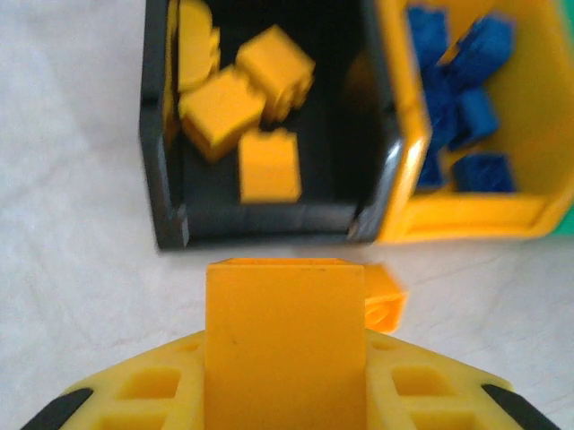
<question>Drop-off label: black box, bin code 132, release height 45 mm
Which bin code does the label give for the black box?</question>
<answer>Bin code 132</answer>
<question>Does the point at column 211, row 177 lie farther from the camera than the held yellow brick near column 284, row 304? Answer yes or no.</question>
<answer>Yes.</answer>
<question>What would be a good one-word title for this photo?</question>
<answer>Sorting</answer>
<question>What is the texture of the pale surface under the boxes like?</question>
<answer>Slightly creased and uneven</answer>
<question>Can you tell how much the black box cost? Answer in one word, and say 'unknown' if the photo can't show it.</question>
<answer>Unknown</answer>
